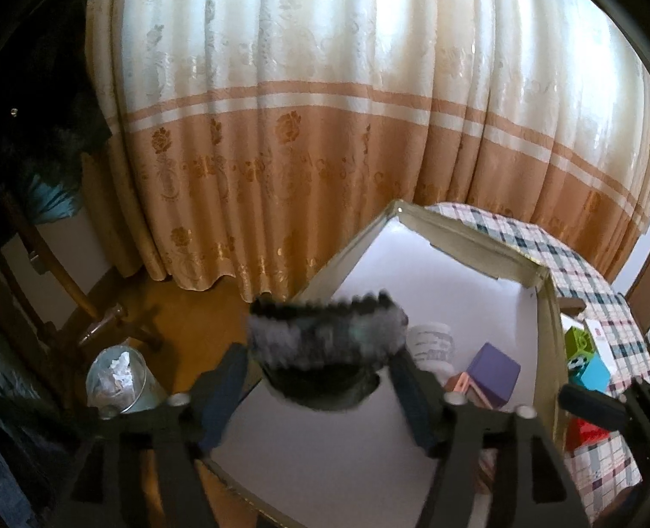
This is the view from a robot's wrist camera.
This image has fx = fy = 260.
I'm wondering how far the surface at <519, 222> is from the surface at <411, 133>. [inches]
Just about 11.6 inches.

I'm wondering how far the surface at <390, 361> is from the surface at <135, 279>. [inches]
Just about 51.4 inches.

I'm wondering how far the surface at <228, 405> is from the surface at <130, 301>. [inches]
Just about 46.6 inches.

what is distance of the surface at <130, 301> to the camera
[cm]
Somewhere near 91.9 centimetres.

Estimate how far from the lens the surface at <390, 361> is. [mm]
Somewhere near 96 millimetres.

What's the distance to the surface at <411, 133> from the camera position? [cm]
The surface at <411, 133> sits about 50.9 centimetres away.

